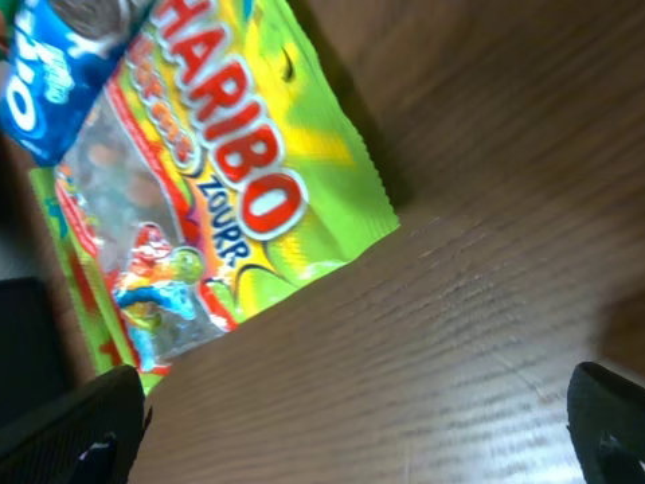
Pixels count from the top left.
Figure out the distance from the fingertips to the Oreo packet at pixel (71, 32). Tell me briefly. -> My estimate: 179 millimetres.
How should I move, left or right, to get my gripper in line with the Haribo packet at pixel (223, 199)? Tell me briefly. -> Left.
how far do I still have to push forward to be even with the Haribo packet at pixel (223, 199)
Tell me briefly. -> 73 millimetres ahead.
